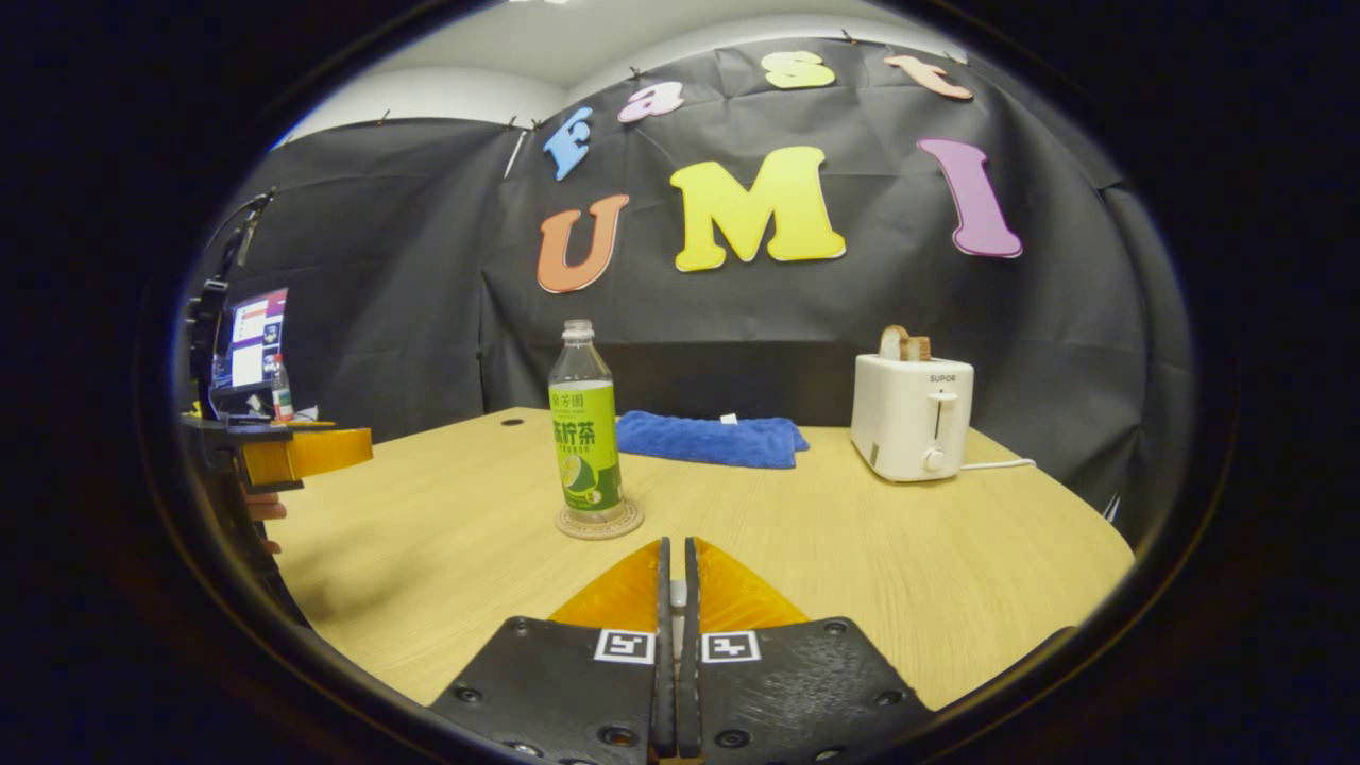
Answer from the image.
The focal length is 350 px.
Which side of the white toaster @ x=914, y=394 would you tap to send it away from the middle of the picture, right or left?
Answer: Left
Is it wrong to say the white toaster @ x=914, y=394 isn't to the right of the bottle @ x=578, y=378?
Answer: Yes
